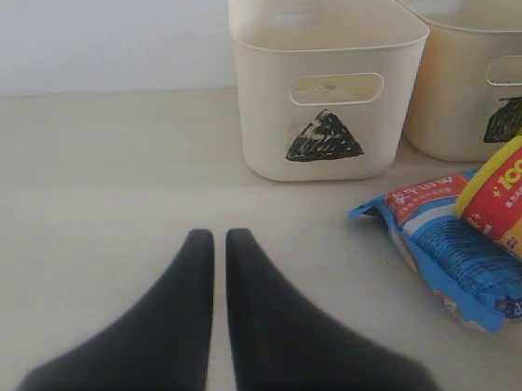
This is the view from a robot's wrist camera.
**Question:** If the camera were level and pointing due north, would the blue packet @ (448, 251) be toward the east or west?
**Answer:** east

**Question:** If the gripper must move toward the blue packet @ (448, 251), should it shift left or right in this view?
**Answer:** right

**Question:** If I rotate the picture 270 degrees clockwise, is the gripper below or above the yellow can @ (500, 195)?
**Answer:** below

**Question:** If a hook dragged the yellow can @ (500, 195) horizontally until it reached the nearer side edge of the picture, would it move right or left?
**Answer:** right

